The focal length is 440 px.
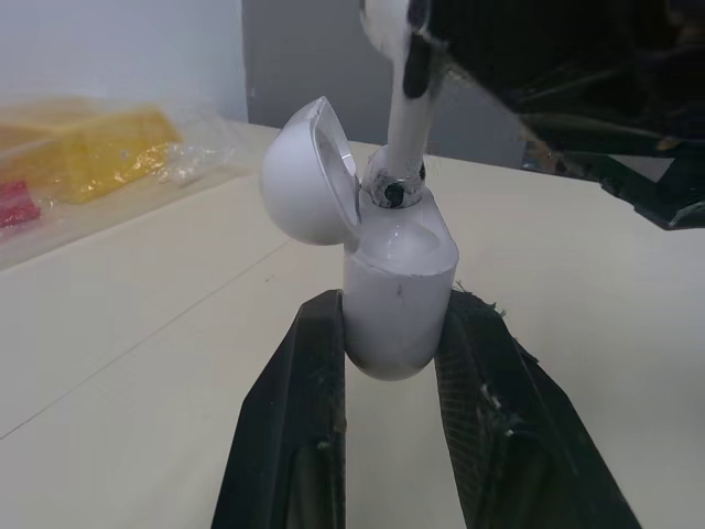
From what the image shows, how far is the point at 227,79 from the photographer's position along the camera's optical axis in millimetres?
807

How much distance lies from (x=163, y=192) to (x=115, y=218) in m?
0.07

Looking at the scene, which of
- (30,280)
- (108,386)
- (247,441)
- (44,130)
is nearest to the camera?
(247,441)

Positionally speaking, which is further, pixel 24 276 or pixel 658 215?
pixel 24 276

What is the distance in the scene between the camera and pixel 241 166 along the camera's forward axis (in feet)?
1.82

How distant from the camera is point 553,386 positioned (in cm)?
6.5

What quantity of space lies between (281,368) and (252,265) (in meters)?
0.29

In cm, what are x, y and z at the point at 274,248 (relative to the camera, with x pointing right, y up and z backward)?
(-6.8, 1.3, -37.2)

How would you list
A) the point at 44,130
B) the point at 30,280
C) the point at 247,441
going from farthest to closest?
the point at 44,130 > the point at 30,280 > the point at 247,441

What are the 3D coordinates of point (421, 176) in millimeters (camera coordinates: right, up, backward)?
(11, 14, -72)

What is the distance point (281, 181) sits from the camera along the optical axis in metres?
0.07

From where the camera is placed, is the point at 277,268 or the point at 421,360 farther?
the point at 277,268

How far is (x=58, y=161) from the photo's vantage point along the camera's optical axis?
0.40 meters

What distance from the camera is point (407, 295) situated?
2.85 inches

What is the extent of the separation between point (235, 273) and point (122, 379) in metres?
0.12

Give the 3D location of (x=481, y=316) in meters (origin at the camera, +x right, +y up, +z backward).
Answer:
(0.023, -0.009, -0.076)

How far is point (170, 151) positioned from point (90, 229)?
137 mm

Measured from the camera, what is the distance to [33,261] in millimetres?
342

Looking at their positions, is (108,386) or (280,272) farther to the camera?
(280,272)

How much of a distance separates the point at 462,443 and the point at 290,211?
4.6 cm

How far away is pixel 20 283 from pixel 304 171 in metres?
0.35

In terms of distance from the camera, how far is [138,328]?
0.27 m

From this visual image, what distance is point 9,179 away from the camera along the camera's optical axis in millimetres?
380
